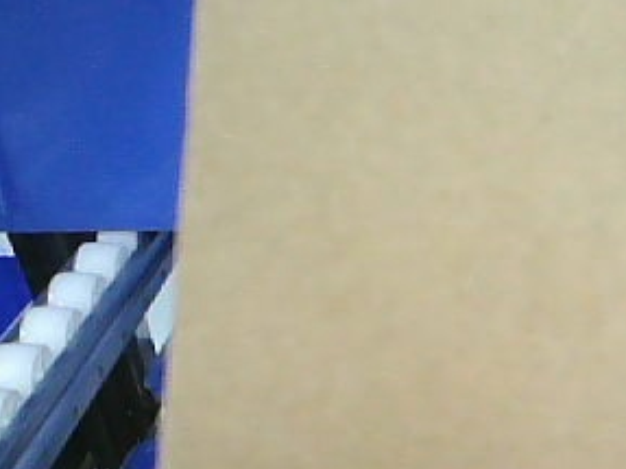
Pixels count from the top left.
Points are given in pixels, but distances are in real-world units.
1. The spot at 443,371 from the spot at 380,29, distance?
Approximately 2.6 centimetres
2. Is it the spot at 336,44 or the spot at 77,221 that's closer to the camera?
The spot at 336,44
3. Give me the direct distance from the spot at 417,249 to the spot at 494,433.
Approximately 1.4 centimetres
